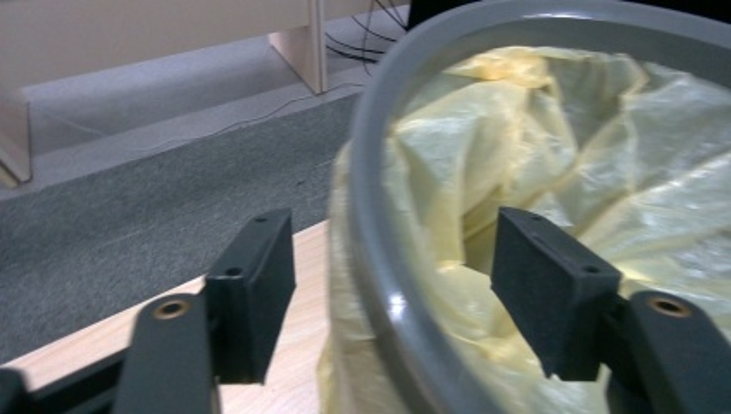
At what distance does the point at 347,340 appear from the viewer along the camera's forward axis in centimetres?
11.4

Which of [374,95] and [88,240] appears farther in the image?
[88,240]

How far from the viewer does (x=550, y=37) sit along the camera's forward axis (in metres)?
0.20

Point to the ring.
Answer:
(380, 214)

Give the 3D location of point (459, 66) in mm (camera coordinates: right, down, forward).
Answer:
(48, -72, 190)

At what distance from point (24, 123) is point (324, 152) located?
1195mm

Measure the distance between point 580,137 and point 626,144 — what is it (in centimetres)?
2.3

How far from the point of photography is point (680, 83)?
200mm

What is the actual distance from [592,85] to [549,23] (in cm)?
4.5

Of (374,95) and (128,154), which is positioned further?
(128,154)

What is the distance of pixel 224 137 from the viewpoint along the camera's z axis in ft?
4.97

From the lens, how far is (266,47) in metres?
2.01

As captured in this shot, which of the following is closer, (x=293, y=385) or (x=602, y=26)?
(x=602, y=26)

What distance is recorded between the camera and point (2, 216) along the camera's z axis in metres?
1.21

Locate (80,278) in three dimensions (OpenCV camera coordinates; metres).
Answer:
(-0.833, 0.208, 1.083)

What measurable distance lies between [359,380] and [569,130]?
18.5cm

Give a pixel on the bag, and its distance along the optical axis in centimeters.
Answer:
(550,137), 21.2 centimeters

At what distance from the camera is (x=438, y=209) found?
0.530ft

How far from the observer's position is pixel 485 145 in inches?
7.16
